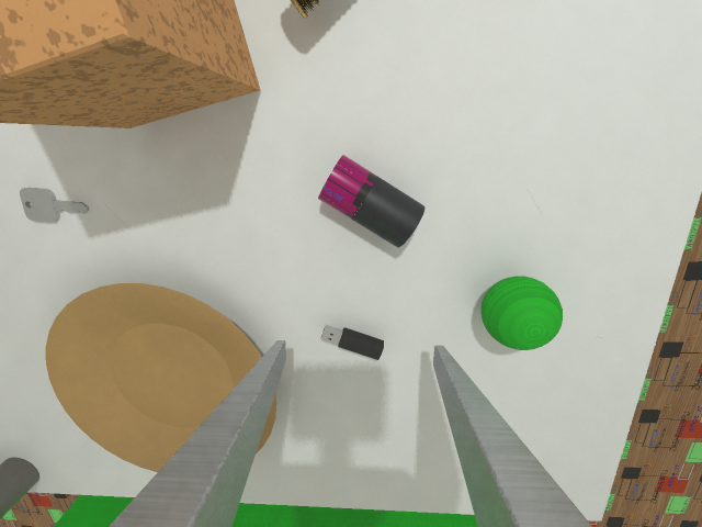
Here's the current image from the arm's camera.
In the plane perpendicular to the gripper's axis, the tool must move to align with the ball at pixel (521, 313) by 0.08 m to the right and 0.03 m up.
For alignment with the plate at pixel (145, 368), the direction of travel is left.
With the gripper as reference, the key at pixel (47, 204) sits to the left.
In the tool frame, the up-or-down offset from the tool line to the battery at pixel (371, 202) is 0.08 m up.
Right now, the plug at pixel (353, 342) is 0.03 m from the gripper tips.
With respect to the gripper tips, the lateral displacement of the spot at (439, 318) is 0.05 m to the right.
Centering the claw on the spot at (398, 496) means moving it 0.03 m to the right and 0.16 m down.
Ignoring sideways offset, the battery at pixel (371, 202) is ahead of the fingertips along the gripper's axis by 0.01 m.
